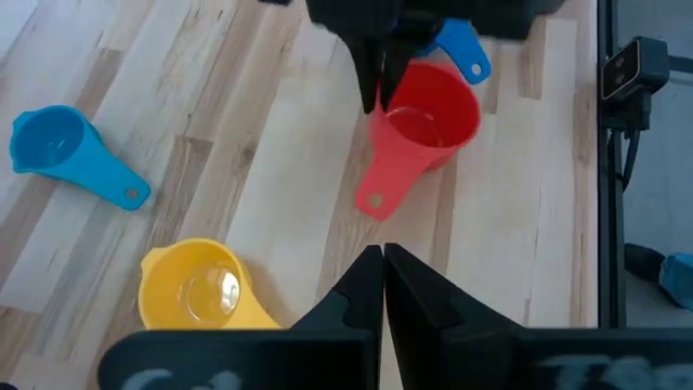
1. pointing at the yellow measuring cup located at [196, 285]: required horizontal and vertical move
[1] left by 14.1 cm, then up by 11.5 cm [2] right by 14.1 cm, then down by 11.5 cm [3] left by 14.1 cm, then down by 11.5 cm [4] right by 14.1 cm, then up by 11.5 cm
3
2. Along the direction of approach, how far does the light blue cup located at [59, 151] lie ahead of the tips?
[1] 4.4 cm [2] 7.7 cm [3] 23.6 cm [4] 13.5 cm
3
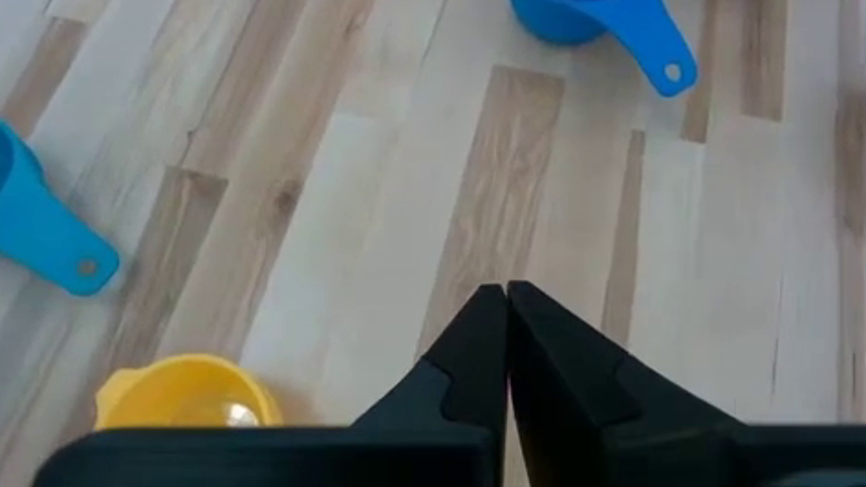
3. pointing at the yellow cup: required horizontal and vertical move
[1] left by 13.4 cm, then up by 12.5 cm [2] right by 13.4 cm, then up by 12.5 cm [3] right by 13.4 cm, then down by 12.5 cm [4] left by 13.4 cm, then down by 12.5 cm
4
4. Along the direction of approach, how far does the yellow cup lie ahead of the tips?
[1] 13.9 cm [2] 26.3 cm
1
